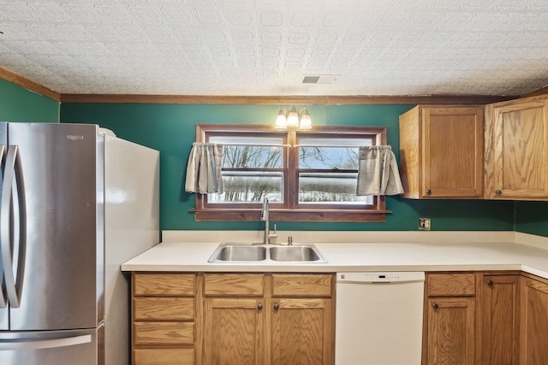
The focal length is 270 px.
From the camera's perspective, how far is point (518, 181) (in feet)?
6.63

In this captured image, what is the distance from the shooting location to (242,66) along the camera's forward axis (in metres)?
1.87

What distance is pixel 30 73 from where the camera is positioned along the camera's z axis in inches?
78.8

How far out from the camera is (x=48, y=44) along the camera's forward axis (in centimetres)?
161

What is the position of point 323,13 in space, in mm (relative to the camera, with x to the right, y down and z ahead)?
(232, -800, 1294)

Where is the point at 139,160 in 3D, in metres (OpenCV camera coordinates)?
(-1.00, -0.17, 2.04)

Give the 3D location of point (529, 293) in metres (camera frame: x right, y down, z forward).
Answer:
(1.66, 0.72, 1.78)

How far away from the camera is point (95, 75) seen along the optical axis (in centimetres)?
205

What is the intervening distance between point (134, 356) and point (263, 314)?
0.88 metres

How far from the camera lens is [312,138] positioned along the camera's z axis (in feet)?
8.44

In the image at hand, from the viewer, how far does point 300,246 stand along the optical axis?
7.70 feet

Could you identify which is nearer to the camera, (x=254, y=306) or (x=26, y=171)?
(x=26, y=171)

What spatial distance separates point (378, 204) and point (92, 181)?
220cm

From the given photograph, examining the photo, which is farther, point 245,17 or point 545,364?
point 545,364

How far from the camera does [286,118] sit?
2.40 m

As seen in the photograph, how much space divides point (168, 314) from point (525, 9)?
2.55 m

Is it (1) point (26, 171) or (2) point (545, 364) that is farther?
(2) point (545, 364)

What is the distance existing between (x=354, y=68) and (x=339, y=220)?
1283 millimetres

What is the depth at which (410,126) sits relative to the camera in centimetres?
232

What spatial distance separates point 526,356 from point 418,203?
4.04 feet

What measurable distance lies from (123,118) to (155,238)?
1126mm
